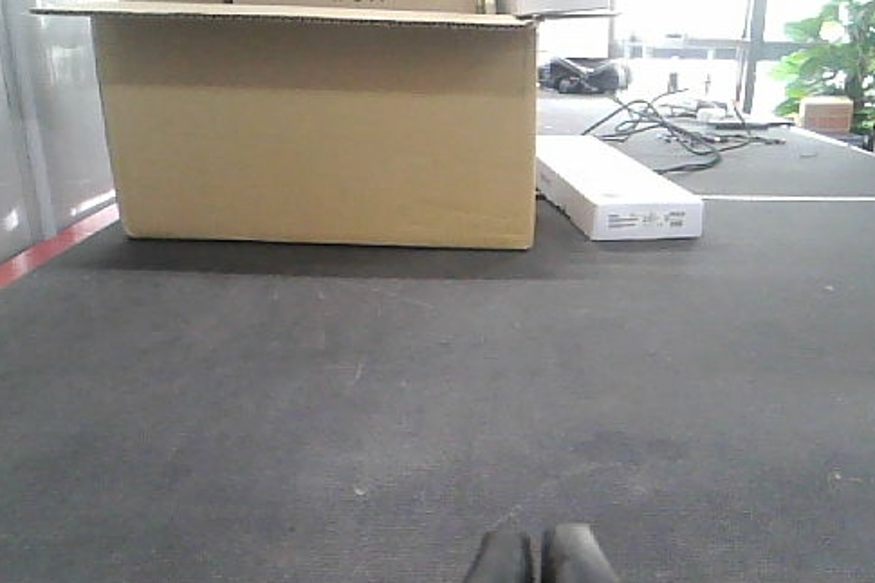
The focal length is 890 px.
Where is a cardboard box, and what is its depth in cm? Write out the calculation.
Pixel: (264, 123)
Opposite edges: (105, 118), (533, 132)
Size in pixels = √((533 - 105)² + (132 - 118)²) = 428 px
Actual size ≈ 44.8 cm
Depth = focal length · actual size / size in pixels = 890 · 44.8 / 428 = 93.2 cm
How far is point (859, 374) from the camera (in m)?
0.691
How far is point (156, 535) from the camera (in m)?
0.456
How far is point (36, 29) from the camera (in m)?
1.027
